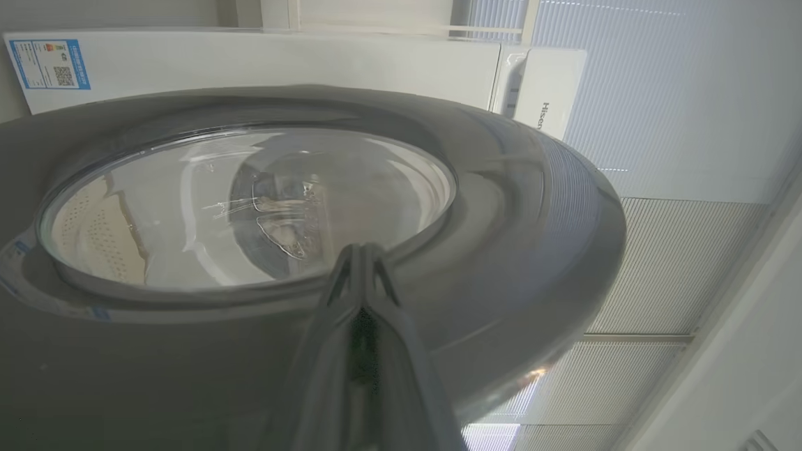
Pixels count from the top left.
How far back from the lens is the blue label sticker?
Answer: About 0.467 meters.
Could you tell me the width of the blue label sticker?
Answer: About 0.071 meters.
